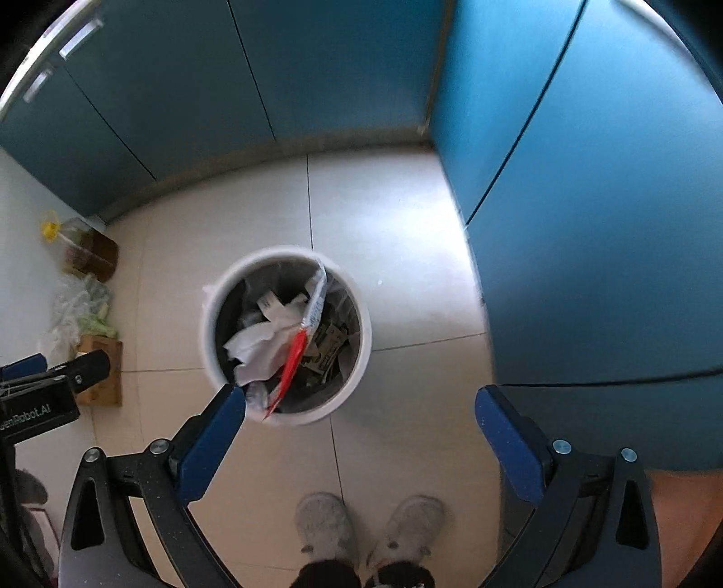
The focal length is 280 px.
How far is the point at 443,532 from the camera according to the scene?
498 millimetres

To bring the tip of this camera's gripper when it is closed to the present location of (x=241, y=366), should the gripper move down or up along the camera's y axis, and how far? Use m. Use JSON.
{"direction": "down", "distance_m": 0.055}

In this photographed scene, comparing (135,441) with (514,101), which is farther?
(135,441)

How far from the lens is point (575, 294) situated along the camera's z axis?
253 mm

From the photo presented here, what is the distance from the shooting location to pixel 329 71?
448 millimetres

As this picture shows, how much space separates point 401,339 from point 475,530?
547 mm

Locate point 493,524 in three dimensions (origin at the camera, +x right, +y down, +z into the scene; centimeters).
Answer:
(34.5, 56.1, 49.2)

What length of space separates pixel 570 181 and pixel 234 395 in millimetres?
355

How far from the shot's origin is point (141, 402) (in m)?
0.593

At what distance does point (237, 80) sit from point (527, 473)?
71.8cm

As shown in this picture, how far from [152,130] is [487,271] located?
861 millimetres

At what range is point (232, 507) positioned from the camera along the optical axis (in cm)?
52.4

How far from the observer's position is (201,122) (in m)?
0.502

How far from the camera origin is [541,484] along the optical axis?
0.057 meters

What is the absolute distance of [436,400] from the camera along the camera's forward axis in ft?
1.923

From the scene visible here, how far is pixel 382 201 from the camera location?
2.340 ft

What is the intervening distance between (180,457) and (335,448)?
1.871 feet

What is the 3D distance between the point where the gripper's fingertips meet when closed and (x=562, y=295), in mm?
296

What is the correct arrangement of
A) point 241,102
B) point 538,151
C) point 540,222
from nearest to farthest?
point 538,151, point 540,222, point 241,102

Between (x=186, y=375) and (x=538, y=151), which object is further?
(x=186, y=375)

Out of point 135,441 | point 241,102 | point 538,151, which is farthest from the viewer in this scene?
point 135,441

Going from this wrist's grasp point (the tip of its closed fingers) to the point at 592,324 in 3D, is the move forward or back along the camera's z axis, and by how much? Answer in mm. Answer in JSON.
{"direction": "forward", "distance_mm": 97}

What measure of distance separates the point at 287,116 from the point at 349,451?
804 millimetres

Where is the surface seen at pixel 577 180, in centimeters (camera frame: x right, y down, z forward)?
(23.4, -13.4, 20.9)

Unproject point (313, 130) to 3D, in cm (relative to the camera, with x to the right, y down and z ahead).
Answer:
(-11.9, -46.2, 62.8)

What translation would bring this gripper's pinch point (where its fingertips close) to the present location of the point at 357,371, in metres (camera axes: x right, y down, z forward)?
(-0.003, 0.049, 0.231)

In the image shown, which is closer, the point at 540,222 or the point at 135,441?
the point at 540,222
